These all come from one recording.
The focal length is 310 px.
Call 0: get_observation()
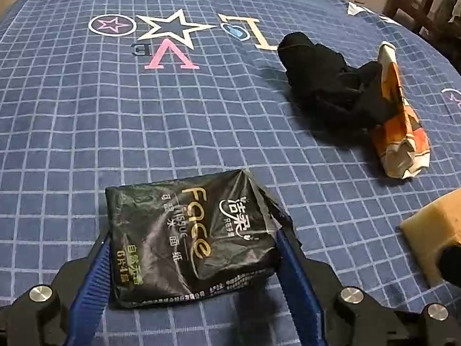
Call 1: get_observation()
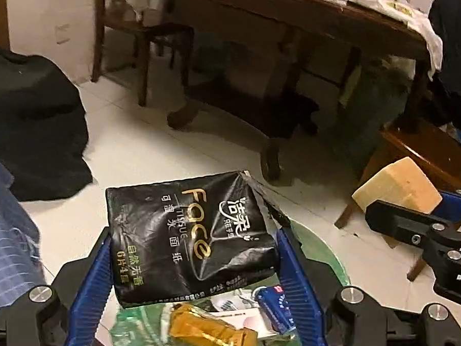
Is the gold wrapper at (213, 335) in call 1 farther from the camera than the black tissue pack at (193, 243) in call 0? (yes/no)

yes

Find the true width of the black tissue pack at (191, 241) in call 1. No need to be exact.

0.06 metres

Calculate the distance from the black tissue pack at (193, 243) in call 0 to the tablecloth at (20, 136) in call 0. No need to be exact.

0.11 metres

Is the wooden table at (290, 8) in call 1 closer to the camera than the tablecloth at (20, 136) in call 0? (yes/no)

no

